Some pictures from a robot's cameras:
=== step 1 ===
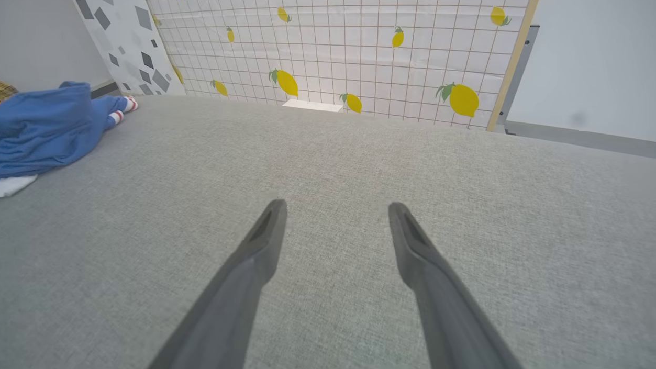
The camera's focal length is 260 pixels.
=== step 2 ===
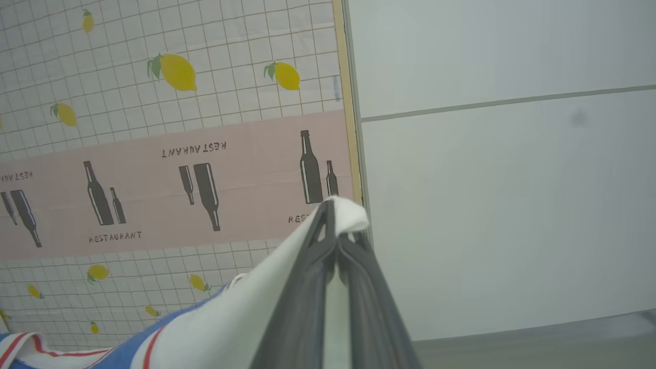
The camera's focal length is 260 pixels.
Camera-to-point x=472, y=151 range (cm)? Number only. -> 76.7
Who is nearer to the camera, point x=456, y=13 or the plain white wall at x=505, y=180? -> point x=456, y=13
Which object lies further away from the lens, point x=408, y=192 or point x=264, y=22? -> point x=408, y=192
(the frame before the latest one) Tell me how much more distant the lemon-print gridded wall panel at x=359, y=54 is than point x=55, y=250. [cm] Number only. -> 57.3
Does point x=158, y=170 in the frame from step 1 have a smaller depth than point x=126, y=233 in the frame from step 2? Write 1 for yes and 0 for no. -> 1
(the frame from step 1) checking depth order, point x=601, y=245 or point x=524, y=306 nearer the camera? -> point x=524, y=306
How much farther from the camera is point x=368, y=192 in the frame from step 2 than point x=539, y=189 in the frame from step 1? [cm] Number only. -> 57.5
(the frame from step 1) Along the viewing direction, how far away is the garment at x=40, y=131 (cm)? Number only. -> 26.6
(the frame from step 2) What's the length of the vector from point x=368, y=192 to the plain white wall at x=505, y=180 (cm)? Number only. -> 42.3
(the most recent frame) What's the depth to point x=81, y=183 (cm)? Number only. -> 67.0
